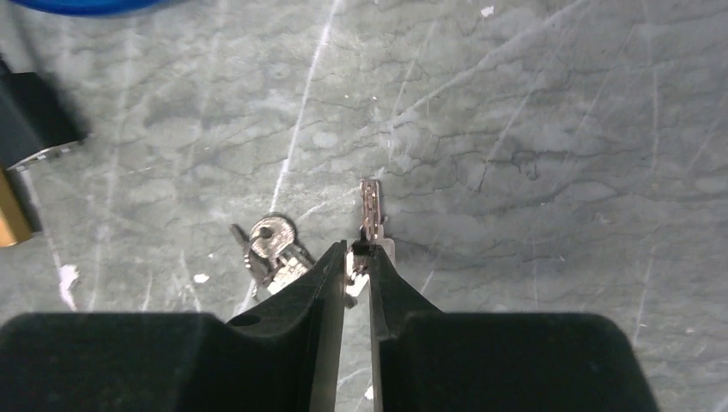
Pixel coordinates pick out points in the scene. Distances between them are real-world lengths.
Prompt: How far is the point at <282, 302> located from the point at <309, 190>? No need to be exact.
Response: My estimate is 8 centimeters.

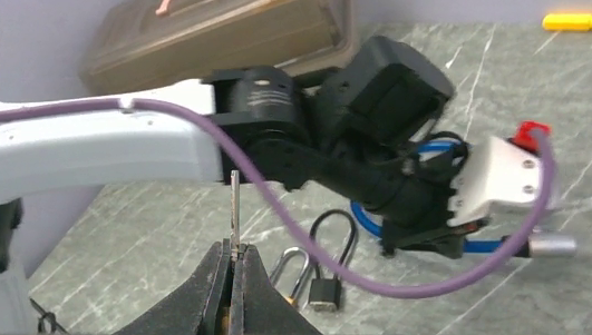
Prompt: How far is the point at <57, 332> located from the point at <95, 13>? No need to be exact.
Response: My estimate is 55 centimeters.

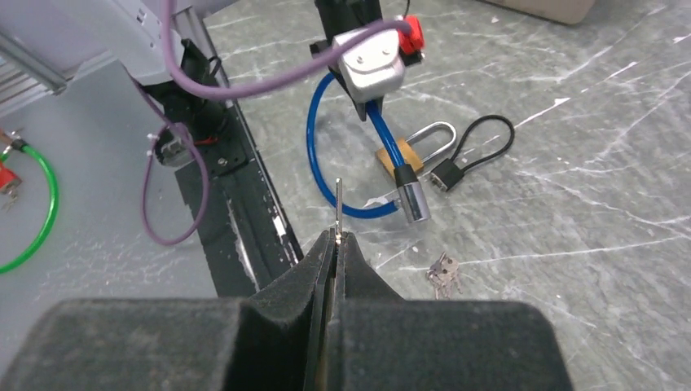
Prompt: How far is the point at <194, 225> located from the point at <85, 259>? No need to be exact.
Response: My estimate is 18 centimeters.

